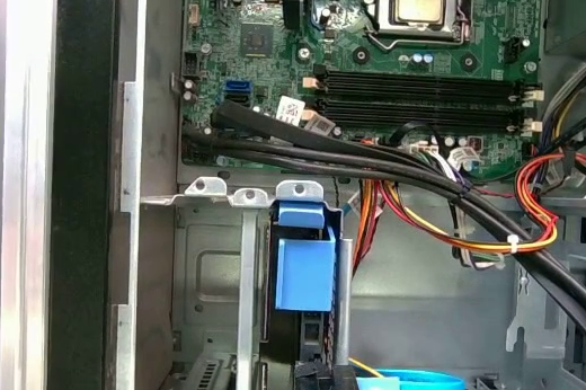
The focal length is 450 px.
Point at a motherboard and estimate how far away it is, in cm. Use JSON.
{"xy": [347, 34], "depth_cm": 30.2}
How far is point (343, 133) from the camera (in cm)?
30.0
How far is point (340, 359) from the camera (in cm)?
17.0
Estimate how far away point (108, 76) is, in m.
0.144
